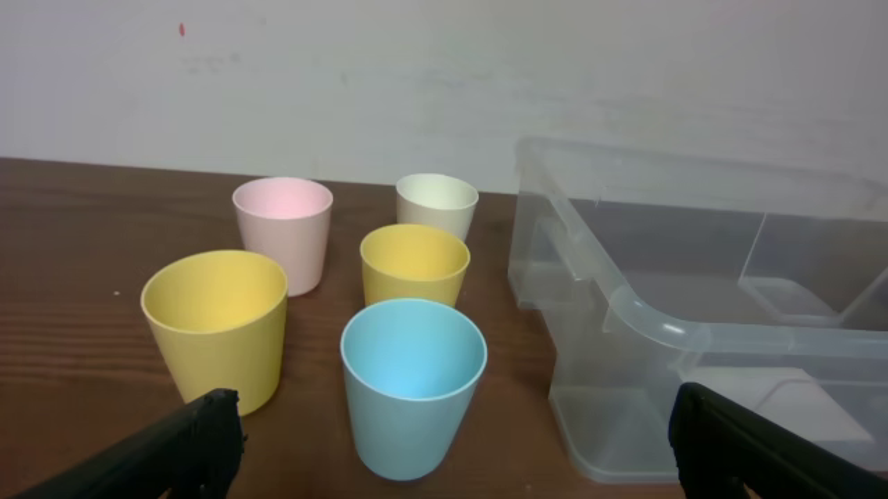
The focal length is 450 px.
- how far in front of the tool tip is the blue cup located at <411, 347>, along the approach
A. 80 mm B. 42 mm C. 22 mm D. 151 mm
- D.
- fingertips to the ribbed yellow cup located at <214, 297>, forward component along the gripper's pointing direction only?
A. 985 mm B. 555 mm C. 176 mm D. 313 mm
- C.
- left shift needed to align gripper with the ribbed yellow cup located at <214, 297>?
A. Yes B. No
- A.
- From the wrist camera, does the blue cup located at <411, 347> show up left or right of the gripper?
A. right B. left
- B.
